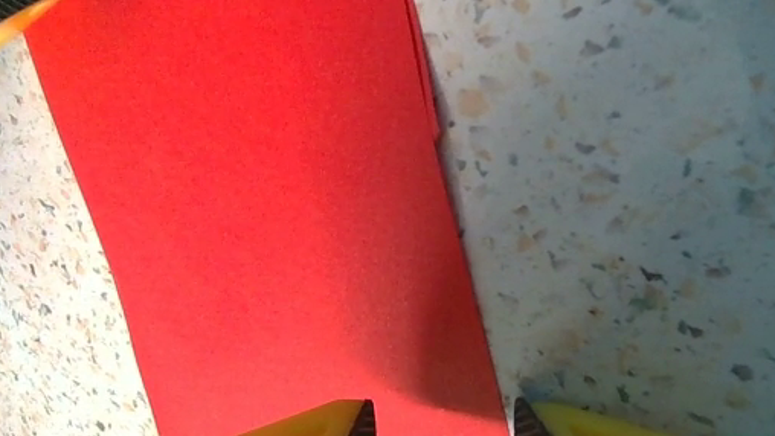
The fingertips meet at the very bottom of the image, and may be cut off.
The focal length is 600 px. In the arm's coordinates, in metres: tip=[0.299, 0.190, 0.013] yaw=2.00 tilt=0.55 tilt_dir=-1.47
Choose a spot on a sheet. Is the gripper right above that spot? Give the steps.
Sheet: at (250, 142)
Where the gripper would land: (463, 409)
Offset right in the picture ≈ -0.043 m
Offset up in the picture ≈ 0.041 m
Picture right, in the arm's axes = (cos(yaw), sin(yaw)) = (cos(2.00), sin(2.00)) = (-0.416, 0.909)
Picture up, in the arm's axes = (-sin(yaw), cos(yaw)) = (-0.909, -0.416)
Move = offset right · picture right + offset up · picture up = -0.043 · (-0.416, 0.909) + 0.041 · (-0.909, -0.416) = (-0.019, -0.056) m
New position = tip + move = (0.299, 0.190) + (-0.019, -0.056) = (0.280, 0.134) m
Length of the move = √((-0.019)² + (-0.056)²) = 0.059 m
Lined up (within 0.02 m)? 0.059 ≥ 0.02, so no
